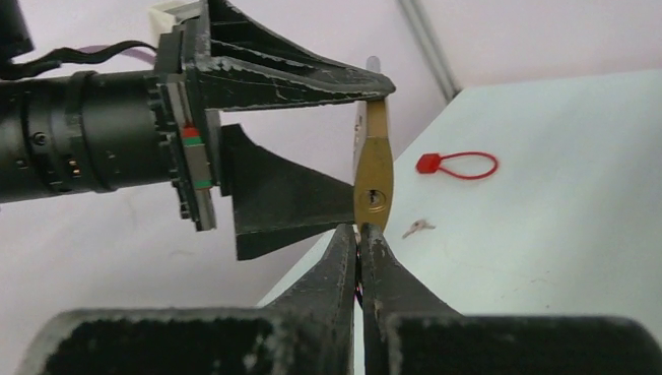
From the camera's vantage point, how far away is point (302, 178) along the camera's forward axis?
9.71 inches

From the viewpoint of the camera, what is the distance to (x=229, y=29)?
21.6 centimetres

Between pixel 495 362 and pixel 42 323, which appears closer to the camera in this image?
pixel 495 362

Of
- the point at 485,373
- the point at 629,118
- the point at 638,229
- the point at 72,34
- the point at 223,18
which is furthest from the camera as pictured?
the point at 72,34

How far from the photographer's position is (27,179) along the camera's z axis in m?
0.200

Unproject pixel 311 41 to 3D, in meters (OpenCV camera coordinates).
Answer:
(-0.032, -0.250, 0.748)

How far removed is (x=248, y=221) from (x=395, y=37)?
0.709m

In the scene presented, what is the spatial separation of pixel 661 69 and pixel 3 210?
2.893 ft

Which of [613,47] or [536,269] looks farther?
[613,47]

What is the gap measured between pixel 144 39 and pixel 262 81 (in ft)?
1.719

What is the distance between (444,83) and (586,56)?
0.974 feet

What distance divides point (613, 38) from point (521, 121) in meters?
0.172

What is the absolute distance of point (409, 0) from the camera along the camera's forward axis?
2.697 feet

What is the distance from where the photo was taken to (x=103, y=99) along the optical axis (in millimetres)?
200

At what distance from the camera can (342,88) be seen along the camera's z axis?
18.3 cm

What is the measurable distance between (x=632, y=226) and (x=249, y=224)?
389 millimetres

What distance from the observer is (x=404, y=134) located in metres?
0.876

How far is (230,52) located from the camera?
7.29 inches

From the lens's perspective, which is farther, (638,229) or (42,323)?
(42,323)

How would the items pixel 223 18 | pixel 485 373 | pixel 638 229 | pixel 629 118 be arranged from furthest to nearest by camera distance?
pixel 629 118 → pixel 638 229 → pixel 223 18 → pixel 485 373

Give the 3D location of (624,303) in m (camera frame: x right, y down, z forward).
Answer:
(0.255, 0.100, 0.359)

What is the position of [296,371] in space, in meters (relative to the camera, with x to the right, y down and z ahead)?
(-0.003, 0.014, 0.033)

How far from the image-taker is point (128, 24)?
0.601 meters
